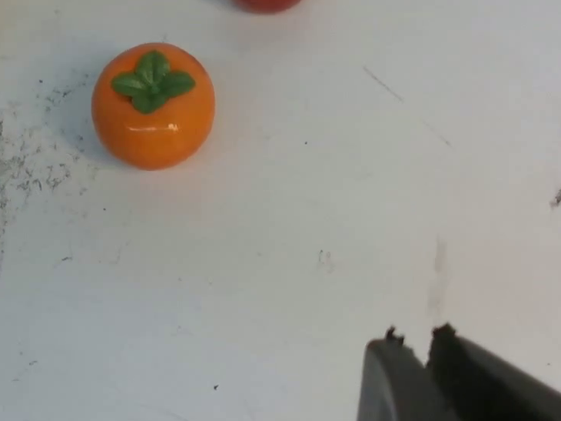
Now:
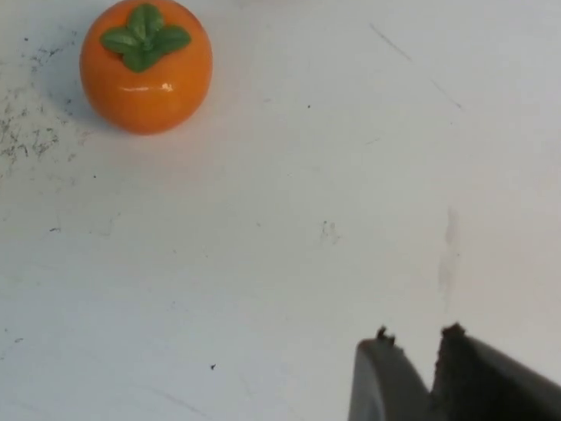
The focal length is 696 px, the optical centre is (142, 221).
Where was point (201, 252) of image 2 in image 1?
[205, 280]
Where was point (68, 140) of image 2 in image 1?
[80, 175]
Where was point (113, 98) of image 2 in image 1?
[122, 137]
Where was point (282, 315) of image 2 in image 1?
[281, 339]
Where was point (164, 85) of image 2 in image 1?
[170, 126]
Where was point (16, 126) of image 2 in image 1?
[31, 162]
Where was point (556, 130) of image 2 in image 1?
[539, 165]
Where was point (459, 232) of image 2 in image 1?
[447, 262]
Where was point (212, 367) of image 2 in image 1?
[215, 387]
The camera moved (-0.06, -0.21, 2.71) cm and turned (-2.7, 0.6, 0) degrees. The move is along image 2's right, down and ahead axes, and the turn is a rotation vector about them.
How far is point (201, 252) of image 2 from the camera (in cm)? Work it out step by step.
Match in image 1: (205, 280)
Lens distortion: small
Without the rotation = (205, 280) rotated by (2.7, -0.6, 0) degrees = (197, 247)
Shift in y = 247 - 252 = -5 px, too small to triangulate
Estimated depth ~ 40.6 cm
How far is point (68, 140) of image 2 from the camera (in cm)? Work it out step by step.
Match in image 1: (80, 175)
Lens distortion: small
Without the rotation = (80, 175) rotated by (2.7, -0.6, 0) degrees = (72, 142)
Shift in x = 72 - 68 = 4 px, too small to triangulate
Estimated depth ~ 45.4 cm
